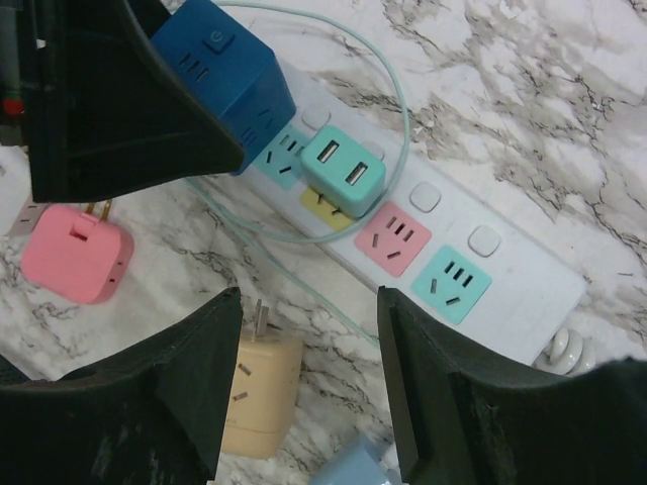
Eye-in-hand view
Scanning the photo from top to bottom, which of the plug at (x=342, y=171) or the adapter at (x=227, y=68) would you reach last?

the plug

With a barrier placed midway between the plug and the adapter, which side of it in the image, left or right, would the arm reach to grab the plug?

right

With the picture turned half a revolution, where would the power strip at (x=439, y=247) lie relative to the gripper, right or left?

left

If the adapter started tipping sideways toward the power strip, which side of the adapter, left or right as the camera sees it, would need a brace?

right

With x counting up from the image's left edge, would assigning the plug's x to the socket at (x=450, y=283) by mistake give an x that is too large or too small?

too small

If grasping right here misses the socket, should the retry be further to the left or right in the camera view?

right

